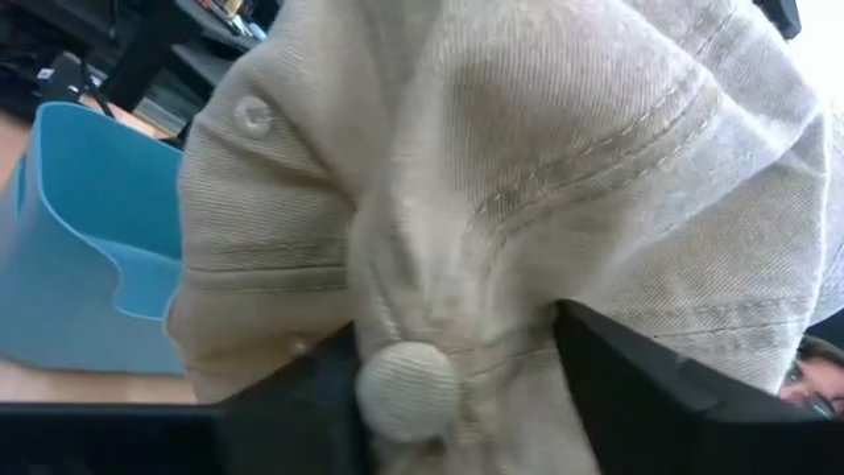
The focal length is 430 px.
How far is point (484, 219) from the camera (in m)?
0.086
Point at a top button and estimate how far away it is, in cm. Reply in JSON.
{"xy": [405, 391], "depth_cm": 7.3}
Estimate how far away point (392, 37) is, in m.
0.087
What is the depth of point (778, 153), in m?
0.102
